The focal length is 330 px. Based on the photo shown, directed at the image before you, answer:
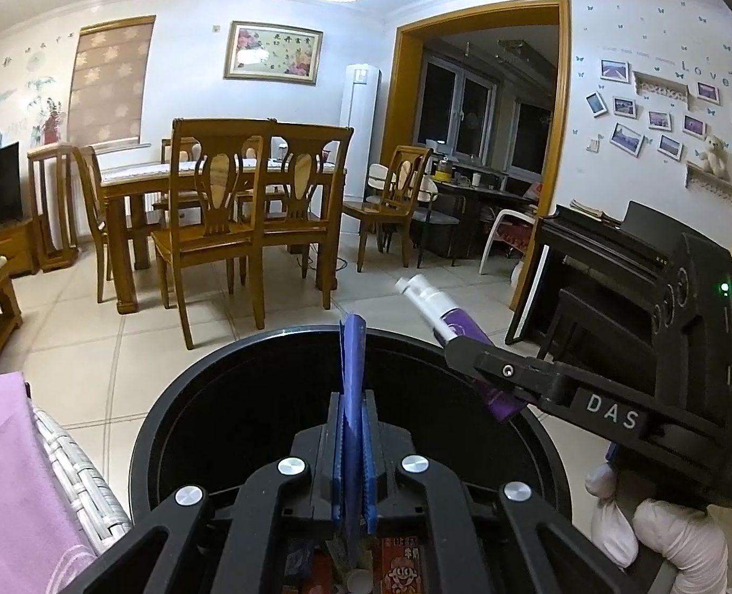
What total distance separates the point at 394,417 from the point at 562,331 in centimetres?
162.8

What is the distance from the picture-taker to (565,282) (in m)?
1.597

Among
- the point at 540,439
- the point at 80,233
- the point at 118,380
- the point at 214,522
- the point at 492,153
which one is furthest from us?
the point at 492,153

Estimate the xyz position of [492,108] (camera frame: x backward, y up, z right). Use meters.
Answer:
(-4.073, 2.832, 1.900)

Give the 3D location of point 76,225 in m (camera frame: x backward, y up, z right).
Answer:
(-2.229, 0.783, -2.788)

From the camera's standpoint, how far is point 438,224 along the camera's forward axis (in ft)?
9.187

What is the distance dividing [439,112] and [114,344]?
4328 mm

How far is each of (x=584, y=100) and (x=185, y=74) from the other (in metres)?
3.356

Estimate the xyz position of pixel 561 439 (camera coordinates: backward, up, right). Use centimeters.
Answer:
(-114.7, -59.3, 85.6)

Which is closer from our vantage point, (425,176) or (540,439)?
(540,439)

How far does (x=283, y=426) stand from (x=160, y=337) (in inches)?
58.94

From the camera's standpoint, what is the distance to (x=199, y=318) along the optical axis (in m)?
1.636

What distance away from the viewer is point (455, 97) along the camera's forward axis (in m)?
3.822

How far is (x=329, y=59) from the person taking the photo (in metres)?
2.925

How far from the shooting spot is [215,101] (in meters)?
2.619

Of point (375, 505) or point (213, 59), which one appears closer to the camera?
point (375, 505)

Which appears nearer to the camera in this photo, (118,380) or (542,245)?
(118,380)

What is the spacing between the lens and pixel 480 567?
1.87 inches

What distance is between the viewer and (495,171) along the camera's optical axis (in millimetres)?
3978

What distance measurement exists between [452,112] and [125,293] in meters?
4.297

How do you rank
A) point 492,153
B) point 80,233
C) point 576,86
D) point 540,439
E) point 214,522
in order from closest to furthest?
point 214,522 < point 540,439 < point 576,86 < point 80,233 < point 492,153

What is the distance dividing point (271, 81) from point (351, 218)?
173.5cm

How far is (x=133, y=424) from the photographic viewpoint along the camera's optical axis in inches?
36.47
